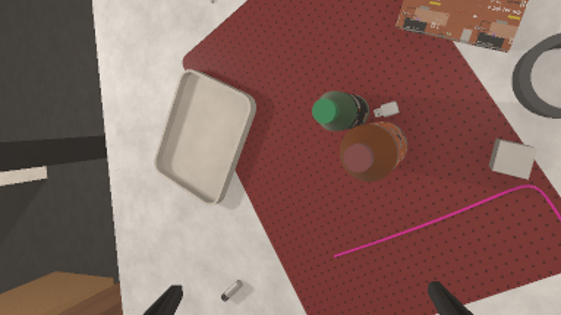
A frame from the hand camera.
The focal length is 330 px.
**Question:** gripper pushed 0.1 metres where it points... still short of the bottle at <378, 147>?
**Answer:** Yes.

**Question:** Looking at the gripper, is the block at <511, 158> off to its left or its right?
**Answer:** right

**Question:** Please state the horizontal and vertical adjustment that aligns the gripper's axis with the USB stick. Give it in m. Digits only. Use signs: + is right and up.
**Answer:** (+0.127, +0.011)

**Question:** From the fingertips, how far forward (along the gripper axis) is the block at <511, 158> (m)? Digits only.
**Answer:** 0.268

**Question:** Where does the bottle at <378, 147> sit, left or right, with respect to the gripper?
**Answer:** right

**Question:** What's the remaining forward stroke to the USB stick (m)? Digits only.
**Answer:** 0.365

